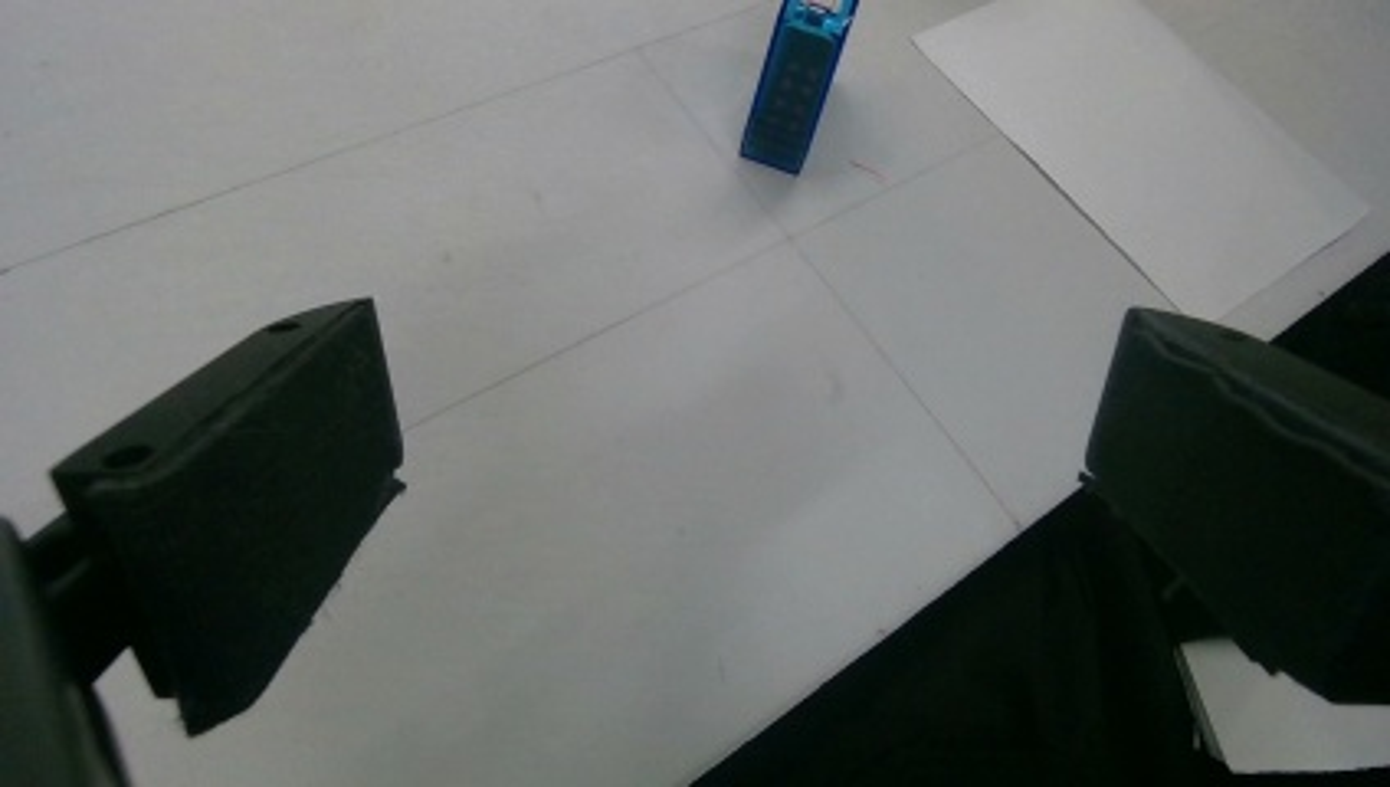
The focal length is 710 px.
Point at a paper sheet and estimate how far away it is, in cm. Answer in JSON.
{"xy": [1135, 136], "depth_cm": 25.9}
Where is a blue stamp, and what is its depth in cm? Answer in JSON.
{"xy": [798, 86], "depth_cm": 20.3}
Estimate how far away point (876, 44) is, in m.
0.263
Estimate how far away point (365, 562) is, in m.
0.162
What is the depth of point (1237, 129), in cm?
26.8
